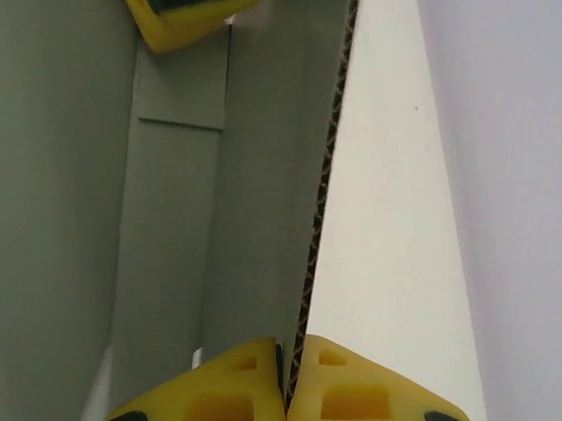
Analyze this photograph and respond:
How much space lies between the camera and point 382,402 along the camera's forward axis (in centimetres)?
6.9

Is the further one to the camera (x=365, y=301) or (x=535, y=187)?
(x=535, y=187)

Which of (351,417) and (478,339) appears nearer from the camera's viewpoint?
(351,417)

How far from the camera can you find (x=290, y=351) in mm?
75

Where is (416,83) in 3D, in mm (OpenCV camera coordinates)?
(148, -140, 481)

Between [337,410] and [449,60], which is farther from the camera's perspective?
[449,60]

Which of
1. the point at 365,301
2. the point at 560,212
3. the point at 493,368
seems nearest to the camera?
the point at 365,301

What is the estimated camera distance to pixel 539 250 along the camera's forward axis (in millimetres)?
478

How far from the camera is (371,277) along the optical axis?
372mm

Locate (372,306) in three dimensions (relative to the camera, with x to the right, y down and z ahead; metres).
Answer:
(0.076, 0.080, 0.369)

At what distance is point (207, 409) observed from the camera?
2.85 inches

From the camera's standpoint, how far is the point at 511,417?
52.1 cm

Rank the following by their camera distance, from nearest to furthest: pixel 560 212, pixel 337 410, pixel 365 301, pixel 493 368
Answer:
1. pixel 337 410
2. pixel 365 301
3. pixel 560 212
4. pixel 493 368

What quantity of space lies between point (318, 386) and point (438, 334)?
42.4 cm

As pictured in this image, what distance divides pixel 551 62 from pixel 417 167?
0.568ft

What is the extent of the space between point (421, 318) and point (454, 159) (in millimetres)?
203

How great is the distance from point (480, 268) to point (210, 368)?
0.512 meters

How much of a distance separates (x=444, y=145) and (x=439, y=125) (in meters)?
0.025

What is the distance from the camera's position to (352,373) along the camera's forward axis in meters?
0.076

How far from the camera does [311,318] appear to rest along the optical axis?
1.019ft

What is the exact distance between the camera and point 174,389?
0.234ft

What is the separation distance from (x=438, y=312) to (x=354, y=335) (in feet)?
0.512

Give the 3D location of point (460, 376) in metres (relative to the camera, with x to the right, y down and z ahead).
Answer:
(0.194, 0.179, 0.483)
